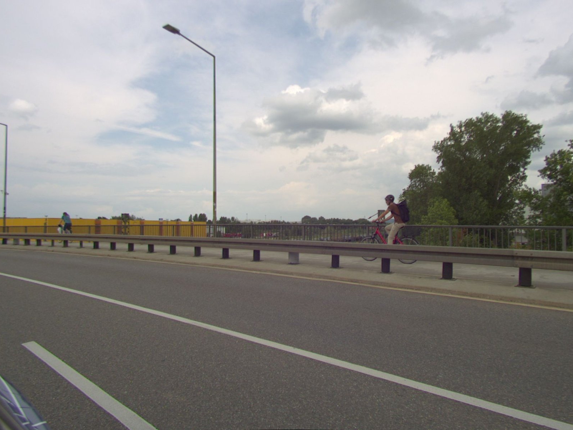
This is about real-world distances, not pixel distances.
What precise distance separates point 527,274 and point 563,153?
32.1 metres

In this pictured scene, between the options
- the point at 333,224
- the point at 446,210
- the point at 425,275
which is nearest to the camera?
the point at 425,275

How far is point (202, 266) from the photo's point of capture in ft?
33.9

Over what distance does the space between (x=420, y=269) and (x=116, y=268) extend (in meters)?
8.36

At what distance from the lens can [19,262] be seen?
12875 millimetres

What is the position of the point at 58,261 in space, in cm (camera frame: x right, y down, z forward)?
(-815, 160, 1295)

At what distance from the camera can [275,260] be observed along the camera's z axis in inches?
416

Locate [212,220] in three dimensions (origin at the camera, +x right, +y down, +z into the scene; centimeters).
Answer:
(-325, 23, 1592)

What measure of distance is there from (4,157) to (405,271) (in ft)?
102

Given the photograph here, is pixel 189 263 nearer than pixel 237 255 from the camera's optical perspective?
Yes

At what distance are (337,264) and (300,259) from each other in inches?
54.7

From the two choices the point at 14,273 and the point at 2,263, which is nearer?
the point at 14,273

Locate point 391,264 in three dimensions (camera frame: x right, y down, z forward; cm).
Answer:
(273, 126, 926)

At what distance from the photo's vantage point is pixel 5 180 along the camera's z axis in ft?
89.3

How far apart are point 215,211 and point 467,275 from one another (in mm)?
11151

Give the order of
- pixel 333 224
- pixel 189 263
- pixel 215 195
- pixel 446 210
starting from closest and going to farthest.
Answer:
pixel 189 263 < pixel 333 224 < pixel 215 195 < pixel 446 210

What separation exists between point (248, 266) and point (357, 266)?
2939 millimetres

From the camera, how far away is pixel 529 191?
32057mm

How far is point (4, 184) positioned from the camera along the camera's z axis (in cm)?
2717

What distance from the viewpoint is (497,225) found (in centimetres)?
886

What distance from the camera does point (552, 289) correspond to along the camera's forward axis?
5.87m

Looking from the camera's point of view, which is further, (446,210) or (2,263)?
(446,210)

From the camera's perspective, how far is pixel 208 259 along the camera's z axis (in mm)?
11135
